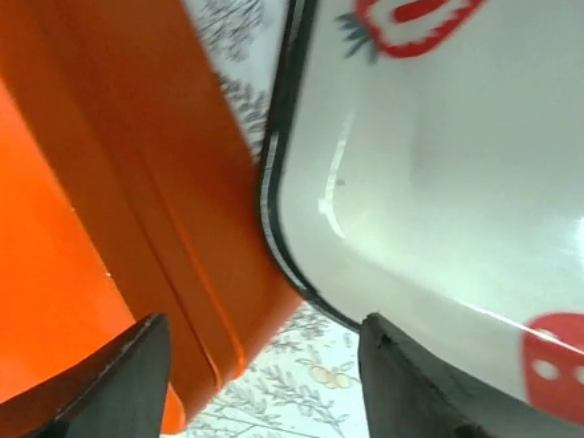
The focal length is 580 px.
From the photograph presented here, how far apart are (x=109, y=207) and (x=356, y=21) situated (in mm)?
92

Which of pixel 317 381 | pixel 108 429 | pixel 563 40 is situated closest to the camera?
pixel 108 429

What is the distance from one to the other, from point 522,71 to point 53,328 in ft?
0.548

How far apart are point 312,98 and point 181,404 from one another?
10.7 centimetres

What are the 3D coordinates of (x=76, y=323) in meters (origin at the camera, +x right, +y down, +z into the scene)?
(-0.070, 0.034, 0.182)

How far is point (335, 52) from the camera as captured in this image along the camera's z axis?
0.603 feet

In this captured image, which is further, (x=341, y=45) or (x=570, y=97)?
(x=341, y=45)

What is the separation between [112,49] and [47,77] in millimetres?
26

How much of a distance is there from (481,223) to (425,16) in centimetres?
6.5

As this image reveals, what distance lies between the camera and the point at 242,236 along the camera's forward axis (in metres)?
0.204

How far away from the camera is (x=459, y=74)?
0.170 metres

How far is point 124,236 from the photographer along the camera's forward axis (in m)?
0.165

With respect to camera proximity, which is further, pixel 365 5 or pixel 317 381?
pixel 317 381

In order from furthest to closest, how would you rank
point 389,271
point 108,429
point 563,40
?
point 389,271
point 563,40
point 108,429

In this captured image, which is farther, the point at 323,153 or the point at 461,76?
the point at 323,153

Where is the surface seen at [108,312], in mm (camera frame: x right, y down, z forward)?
(-55, 28, 169)

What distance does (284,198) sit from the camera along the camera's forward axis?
21.3 centimetres

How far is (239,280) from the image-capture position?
0.200 metres

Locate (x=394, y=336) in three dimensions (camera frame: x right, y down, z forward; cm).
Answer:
(2.2, 2.5, 12.4)

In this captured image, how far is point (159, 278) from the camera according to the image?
0.568 ft

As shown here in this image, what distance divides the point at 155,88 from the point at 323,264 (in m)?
0.088

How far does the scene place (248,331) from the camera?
0.199m

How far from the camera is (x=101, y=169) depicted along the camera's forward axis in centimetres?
16.3
